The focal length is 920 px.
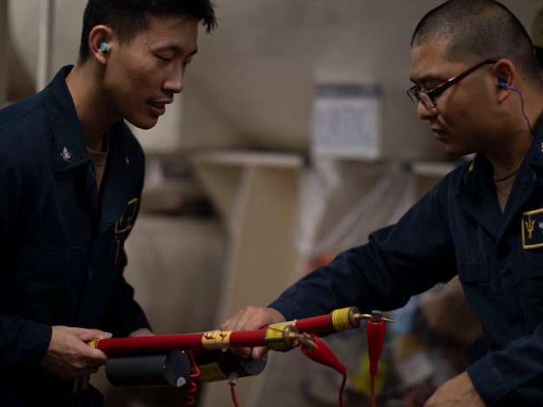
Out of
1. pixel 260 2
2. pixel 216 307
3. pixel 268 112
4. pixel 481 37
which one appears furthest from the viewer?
pixel 216 307

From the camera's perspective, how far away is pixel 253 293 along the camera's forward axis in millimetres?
4451

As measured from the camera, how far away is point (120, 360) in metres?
1.64

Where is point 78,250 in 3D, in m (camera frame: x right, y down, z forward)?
(-0.36, 0.09, 1.73)

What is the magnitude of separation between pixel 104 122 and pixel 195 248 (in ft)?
10.9

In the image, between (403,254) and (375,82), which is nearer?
(403,254)

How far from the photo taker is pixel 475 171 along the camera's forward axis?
183 cm

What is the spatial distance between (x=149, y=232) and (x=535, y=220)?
3497mm

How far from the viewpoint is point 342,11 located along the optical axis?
11.5 ft

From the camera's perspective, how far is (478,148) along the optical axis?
174 cm

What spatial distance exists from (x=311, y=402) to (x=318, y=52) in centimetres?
150

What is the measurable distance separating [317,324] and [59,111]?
24.9 inches

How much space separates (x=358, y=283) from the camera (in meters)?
1.96

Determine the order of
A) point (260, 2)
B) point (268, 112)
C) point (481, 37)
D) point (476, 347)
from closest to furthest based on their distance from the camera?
point (481, 37) → point (476, 347) → point (260, 2) → point (268, 112)

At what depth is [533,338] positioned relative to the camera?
4.65 feet

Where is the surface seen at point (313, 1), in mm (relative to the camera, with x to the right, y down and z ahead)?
(161, -771, 3543)

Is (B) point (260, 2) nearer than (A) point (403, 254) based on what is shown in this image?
No

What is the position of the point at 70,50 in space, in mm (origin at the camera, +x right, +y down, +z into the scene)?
(-924, -702, 4264)

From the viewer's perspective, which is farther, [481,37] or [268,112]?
[268,112]

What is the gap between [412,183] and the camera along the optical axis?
3.87 metres

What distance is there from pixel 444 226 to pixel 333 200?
213 cm

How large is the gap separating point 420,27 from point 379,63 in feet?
6.28

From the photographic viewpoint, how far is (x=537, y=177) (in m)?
1.63
